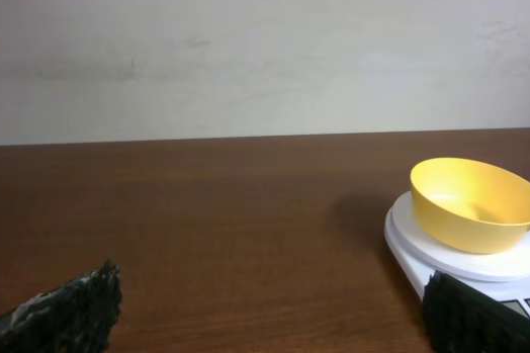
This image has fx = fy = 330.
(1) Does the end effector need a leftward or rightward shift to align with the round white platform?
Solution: Right.
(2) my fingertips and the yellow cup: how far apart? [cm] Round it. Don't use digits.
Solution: Thirty-five centimetres.
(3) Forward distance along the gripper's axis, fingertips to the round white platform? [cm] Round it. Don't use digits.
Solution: Sixteen centimetres.
